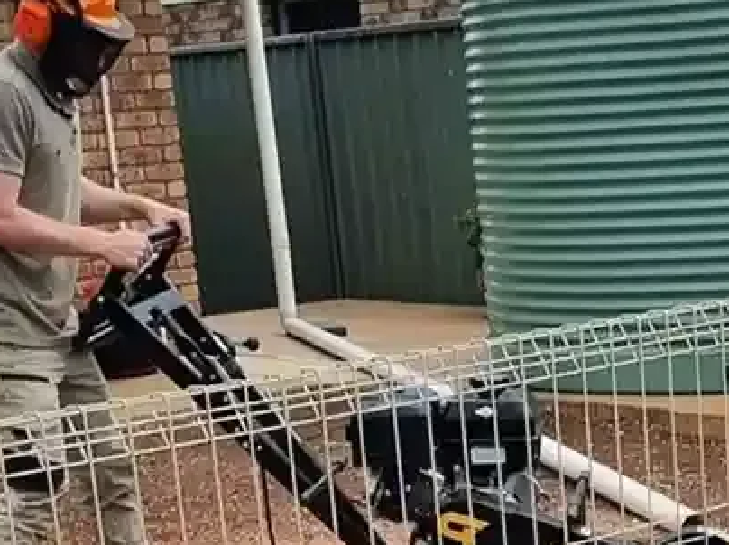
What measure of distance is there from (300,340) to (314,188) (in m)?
2.42

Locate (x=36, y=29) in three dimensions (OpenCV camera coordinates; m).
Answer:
(-0.77, -0.57, 3.73)

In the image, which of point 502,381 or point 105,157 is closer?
point 502,381

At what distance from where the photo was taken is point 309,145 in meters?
10.5

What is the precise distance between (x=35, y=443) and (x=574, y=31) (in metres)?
4.11

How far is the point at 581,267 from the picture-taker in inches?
258

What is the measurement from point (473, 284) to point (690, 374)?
3610 millimetres

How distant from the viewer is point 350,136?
33.7 ft

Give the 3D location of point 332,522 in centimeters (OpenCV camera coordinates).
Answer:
(-7, 56, 351)

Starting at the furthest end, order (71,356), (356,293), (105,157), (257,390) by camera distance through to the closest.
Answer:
(356,293) → (105,157) → (71,356) → (257,390)

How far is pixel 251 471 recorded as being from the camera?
5.80 m

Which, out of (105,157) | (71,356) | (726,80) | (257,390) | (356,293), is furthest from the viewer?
(356,293)

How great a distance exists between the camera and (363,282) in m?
10.5

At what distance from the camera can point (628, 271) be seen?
21.1ft

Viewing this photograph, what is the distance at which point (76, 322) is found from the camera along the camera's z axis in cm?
405

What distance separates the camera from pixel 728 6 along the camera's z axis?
6.13m

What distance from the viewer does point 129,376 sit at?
724cm

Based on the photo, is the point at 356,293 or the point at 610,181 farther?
the point at 356,293

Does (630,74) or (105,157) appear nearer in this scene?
(630,74)

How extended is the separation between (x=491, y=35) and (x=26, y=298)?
3.37 meters

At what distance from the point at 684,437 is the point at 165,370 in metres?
2.68

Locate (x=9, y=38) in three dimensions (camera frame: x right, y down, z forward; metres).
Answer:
(-1.61, -1.06, 7.23)

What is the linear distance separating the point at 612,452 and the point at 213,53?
584 cm
